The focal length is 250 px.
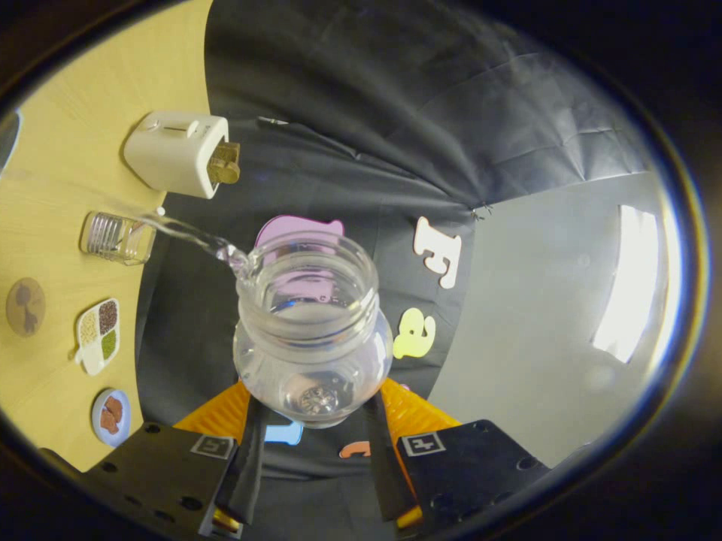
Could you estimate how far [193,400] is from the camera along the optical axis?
569 mm

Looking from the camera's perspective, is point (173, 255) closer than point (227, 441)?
No

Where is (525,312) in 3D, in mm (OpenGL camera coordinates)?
(892, -236, -1090)

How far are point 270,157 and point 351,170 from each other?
0.334 meters

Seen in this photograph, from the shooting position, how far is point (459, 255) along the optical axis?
124.2 centimetres

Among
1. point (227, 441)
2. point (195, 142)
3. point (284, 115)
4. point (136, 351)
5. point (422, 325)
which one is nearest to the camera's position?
point (227, 441)

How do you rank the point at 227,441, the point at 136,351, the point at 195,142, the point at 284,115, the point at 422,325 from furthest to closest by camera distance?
1. the point at 422,325
2. the point at 284,115
3. the point at 136,351
4. the point at 195,142
5. the point at 227,441

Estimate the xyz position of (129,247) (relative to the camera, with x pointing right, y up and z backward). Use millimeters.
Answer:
(-334, 45, -242)

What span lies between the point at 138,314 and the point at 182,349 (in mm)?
197

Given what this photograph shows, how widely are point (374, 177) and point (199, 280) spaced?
2.732 ft

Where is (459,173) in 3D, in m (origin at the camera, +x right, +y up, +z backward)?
(0.453, 0.487, -0.963)

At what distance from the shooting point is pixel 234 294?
70.1 cm

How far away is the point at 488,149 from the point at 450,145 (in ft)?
0.495

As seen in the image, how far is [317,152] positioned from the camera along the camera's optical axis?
2.870 feet

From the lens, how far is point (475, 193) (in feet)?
3.604

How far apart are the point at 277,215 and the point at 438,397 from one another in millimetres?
1430

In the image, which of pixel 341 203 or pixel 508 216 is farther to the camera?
pixel 508 216

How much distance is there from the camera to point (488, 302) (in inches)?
48.54

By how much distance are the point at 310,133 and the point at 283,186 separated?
0.946ft

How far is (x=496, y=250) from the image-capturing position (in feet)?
4.073

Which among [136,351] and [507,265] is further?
[507,265]

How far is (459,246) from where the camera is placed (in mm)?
1247

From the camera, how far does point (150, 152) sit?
235mm
